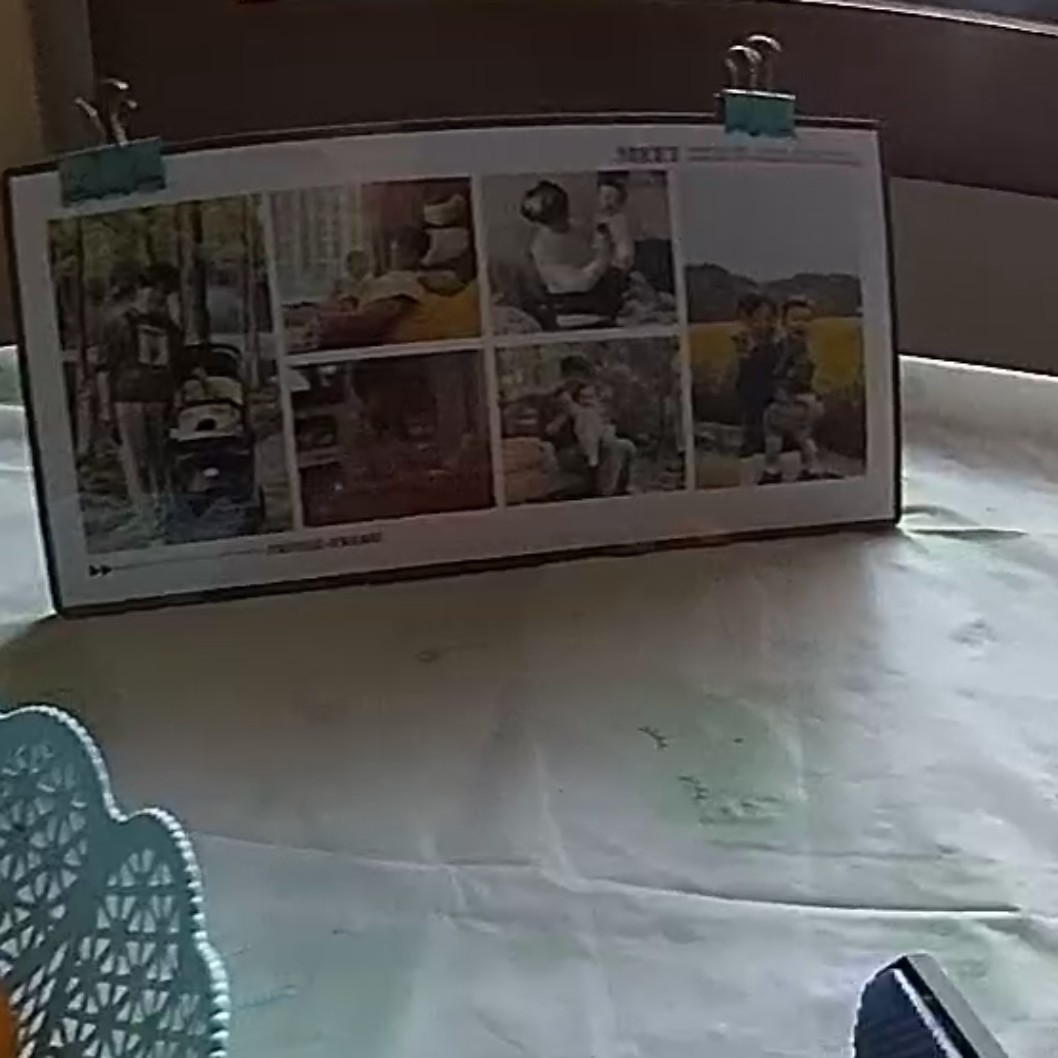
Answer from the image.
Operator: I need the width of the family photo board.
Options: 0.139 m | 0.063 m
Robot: 0.139 m
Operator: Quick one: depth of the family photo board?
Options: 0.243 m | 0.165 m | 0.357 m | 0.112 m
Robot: 0.357 m
